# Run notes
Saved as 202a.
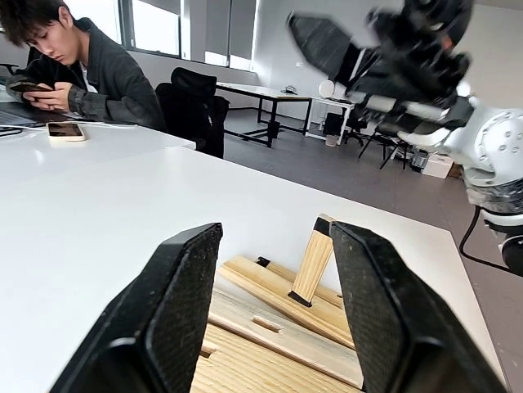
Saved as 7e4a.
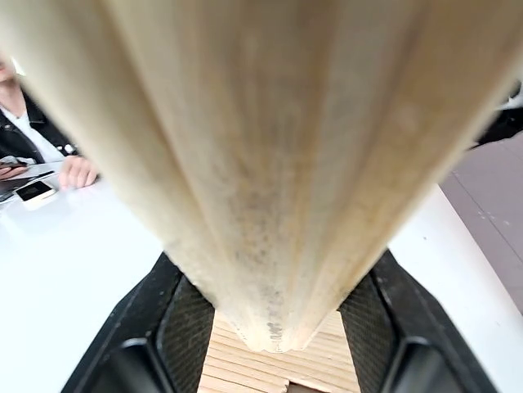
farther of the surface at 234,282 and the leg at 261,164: the surface at 234,282
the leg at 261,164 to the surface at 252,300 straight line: 43 millimeters
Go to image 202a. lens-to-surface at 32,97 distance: 872 millimeters
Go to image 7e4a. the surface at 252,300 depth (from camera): 69 millimeters
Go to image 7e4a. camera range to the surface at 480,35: 32 millimeters
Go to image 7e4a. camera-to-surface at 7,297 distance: 404 millimeters
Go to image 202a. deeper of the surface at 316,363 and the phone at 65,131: the phone at 65,131
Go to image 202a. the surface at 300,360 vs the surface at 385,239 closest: the surface at 385,239
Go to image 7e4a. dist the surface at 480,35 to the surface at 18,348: 501 millimeters
